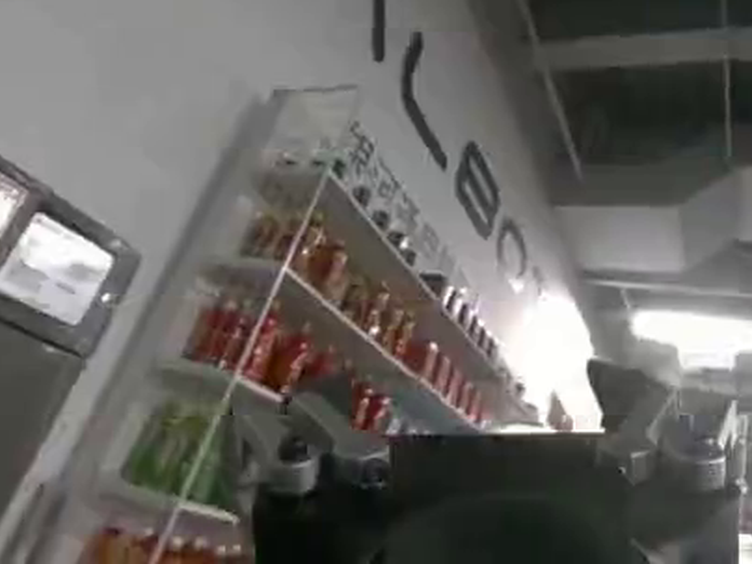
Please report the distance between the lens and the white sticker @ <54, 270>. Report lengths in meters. About 0.643 metres.
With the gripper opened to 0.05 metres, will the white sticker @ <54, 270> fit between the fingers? No.
